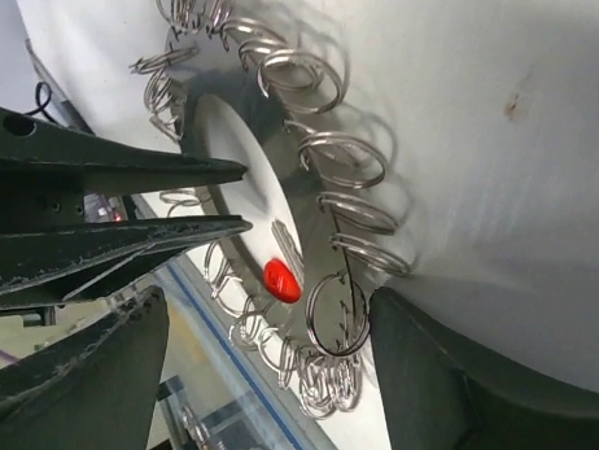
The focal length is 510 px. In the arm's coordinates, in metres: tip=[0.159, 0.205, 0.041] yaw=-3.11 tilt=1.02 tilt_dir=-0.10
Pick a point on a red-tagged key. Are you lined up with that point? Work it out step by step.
Red-tagged key: pixel (279, 279)
Where the gripper would land, going straight down: (319, 269)
Offset right in the image ≈ -0.034 m
Offset up in the image ≈ -0.043 m
Image right, in the arm's axes = (cos(yaw), sin(yaw)) = (cos(-3.11), sin(-3.11)) = (-1.000, -0.032)
Image up, in the arm's axes = (-sin(yaw), cos(yaw)) = (0.032, -1.000)
Move = offset right × image right + offset up × image up = -0.034 × (-1.000, -0.032) + (-0.043) × (0.032, -1.000) = (0.033, 0.044) m
Goal = tip + move = (0.159, 0.205) + (0.033, 0.044) = (0.192, 0.249) m
Length of the move = √(0.033² + 0.044²) = 0.055 m
Lined up (within 0.02 m)? 0.055 ≥ 0.02, so no
